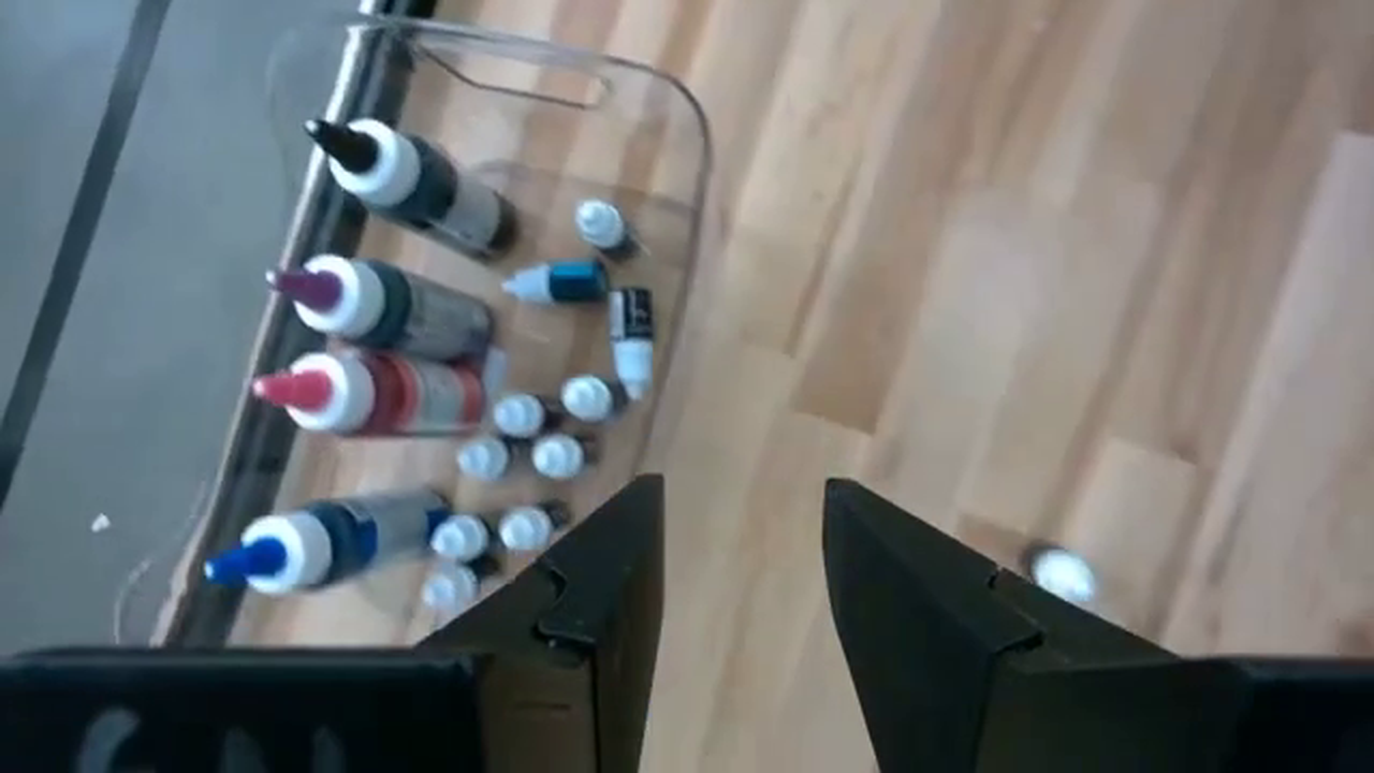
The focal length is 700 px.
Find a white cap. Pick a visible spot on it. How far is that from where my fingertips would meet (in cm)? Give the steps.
Where the fingertips would meet: pixel (756, 514), depth ≈ 11.0 cm
White cap: pixel (460, 537), depth ≈ 29.1 cm
Ahead = object depth - fingertip depth = 29.1 - 11.0 = 18.1 cm
Right of the fingertips ≈ -10.7 cm
Down from the fingertips ≈ 4.2 cm
Straight-line distance = √(ahead² + right² + down²) = √(18.1² + (-10.7)² + 4.2²) = 21.4 cm
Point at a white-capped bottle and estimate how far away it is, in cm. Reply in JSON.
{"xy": [527, 527], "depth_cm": 29.1}
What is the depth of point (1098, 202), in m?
0.290
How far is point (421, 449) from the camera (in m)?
0.343
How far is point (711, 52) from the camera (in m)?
0.326
